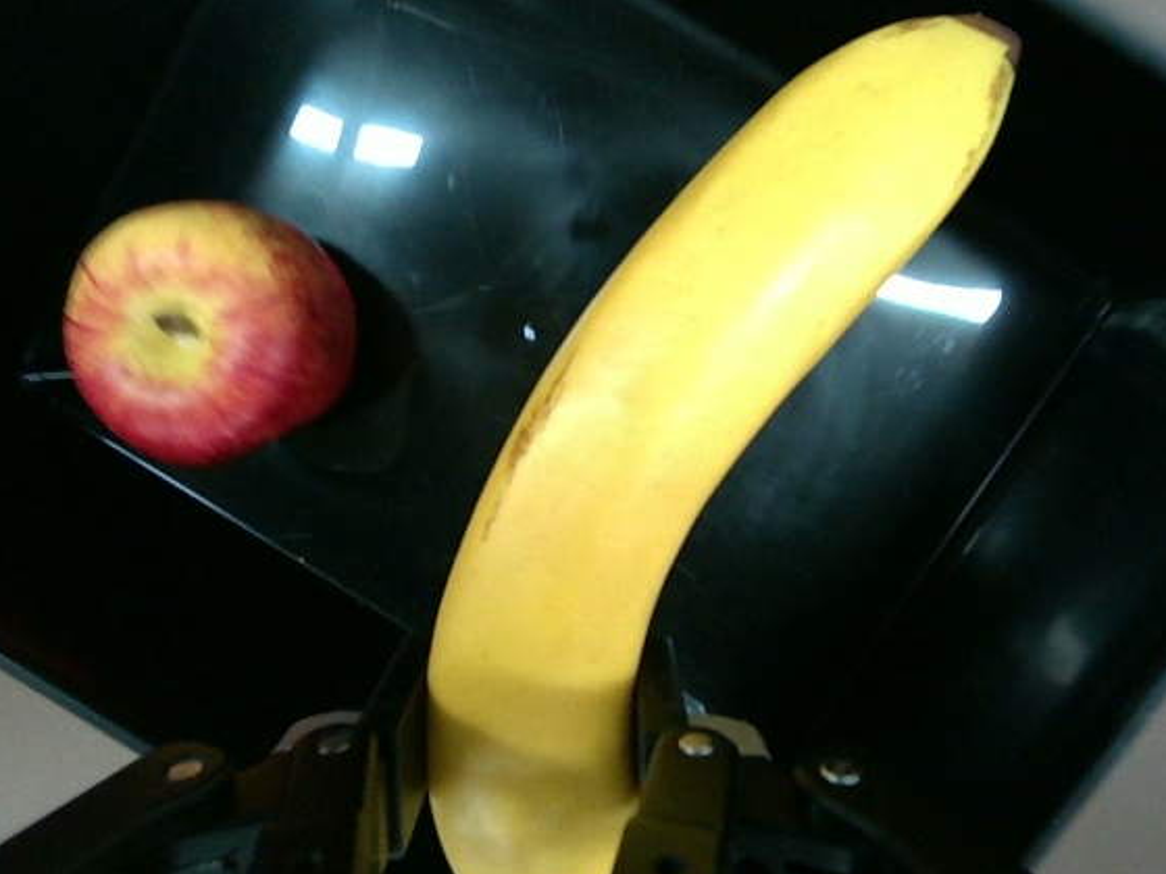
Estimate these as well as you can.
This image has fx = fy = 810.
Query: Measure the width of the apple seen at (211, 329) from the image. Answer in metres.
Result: Roughly 0.074 m.
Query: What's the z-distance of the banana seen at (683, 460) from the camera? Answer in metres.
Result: It's about 0.118 m away.
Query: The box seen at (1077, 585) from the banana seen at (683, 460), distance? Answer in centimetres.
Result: It's about 14.0 cm.
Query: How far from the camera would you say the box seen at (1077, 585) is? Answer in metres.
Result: Looks like 0.199 m.
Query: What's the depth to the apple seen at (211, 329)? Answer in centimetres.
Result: Somewhere near 20.3 cm.
